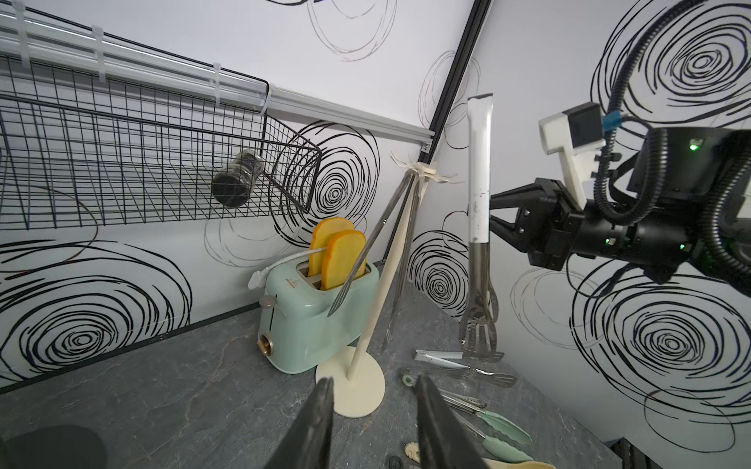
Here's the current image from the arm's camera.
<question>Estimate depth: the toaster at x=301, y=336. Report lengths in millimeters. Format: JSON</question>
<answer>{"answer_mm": 435}</answer>
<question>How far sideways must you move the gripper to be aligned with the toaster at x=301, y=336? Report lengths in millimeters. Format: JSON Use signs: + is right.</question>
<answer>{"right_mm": -119}</answer>
